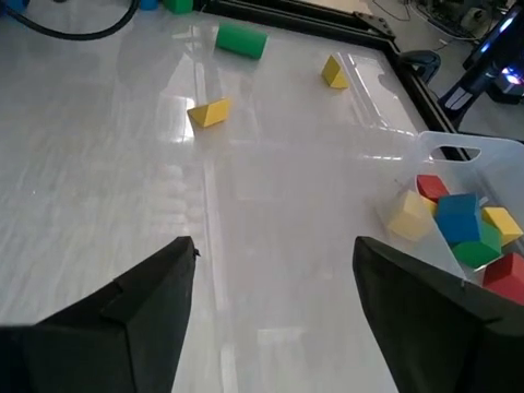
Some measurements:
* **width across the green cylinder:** 31 millimetres
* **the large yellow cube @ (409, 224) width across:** 34 millimetres
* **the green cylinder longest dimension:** 60 millimetres
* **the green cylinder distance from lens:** 443 millimetres
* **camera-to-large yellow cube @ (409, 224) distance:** 318 millimetres
